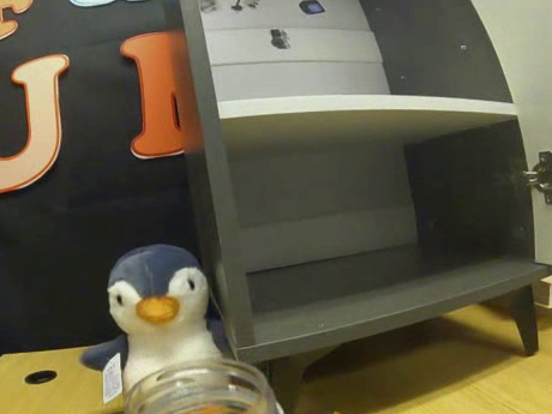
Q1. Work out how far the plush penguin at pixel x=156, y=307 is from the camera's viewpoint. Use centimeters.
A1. 27.5 cm

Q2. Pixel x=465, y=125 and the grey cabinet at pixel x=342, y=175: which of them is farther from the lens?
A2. the grey cabinet at pixel x=342, y=175

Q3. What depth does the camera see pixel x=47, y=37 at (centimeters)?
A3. 61.5 cm

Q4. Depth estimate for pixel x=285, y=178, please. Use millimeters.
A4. 493 mm

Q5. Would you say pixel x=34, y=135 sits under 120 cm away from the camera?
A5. yes

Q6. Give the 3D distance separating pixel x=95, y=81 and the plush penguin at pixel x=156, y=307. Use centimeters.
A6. 55.8 cm

